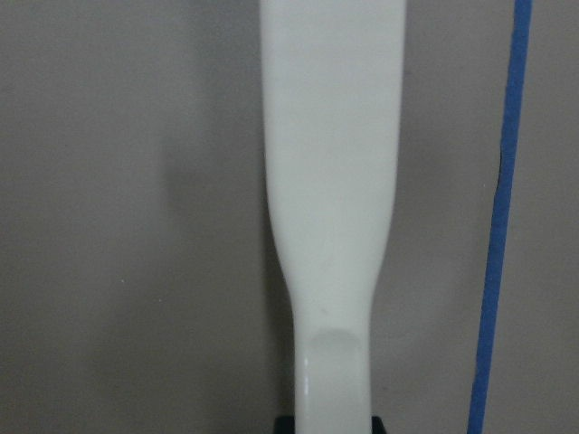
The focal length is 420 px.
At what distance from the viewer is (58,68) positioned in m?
0.234

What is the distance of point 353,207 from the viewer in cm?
12.6

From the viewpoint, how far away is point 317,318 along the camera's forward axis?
12.9 centimetres

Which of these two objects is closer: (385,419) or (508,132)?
(508,132)

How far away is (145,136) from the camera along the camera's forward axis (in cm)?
24.1

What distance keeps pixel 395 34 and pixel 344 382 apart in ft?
0.345

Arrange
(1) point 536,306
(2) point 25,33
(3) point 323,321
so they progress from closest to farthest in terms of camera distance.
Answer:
(3) point 323,321
(2) point 25,33
(1) point 536,306

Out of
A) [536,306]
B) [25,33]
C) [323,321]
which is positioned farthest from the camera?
[536,306]

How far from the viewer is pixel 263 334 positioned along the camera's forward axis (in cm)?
26.2

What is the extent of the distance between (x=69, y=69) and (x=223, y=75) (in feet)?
0.285

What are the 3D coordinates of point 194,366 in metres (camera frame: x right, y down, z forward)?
(-0.061, 0.096, 0.265)

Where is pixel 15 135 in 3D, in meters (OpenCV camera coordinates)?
(-0.158, -0.046, 0.240)

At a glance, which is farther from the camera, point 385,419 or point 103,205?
point 385,419

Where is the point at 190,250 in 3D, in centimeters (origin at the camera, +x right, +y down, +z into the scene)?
(-6.1, 2.1, 25.3)

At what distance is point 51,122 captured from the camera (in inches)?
9.41

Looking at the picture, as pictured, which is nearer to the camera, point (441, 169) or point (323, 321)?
point (323, 321)

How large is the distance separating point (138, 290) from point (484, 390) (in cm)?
22.9

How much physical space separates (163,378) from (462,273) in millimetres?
199

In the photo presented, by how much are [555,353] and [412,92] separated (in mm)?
190

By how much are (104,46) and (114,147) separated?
0.183 ft

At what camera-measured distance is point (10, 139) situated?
24.0cm

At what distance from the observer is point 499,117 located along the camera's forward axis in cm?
24.3

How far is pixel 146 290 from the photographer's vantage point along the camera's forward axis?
0.256m
